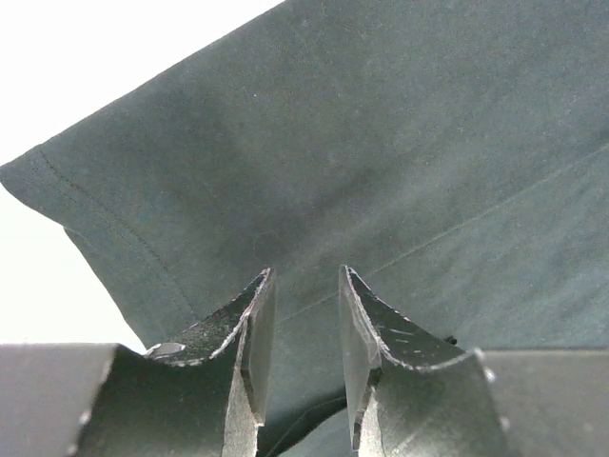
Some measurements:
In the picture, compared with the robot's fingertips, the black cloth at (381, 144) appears higher.
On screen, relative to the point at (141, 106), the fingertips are lower.
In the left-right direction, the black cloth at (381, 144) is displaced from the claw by 3.5cm right.
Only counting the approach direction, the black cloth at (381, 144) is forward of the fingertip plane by 5.9cm.
